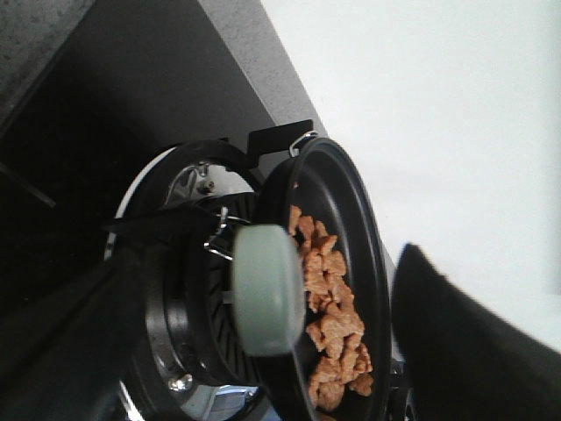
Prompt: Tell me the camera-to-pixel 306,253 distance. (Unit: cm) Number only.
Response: 23.5

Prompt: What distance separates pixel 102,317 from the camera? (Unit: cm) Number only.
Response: 8.9

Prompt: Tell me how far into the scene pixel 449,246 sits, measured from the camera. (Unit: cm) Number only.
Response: 69.4

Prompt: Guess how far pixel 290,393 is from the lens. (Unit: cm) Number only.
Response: 16.9

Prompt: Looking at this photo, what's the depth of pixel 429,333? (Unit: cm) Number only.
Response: 9.3

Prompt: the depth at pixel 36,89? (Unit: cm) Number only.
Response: 18.2

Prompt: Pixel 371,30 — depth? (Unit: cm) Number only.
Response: 40.8

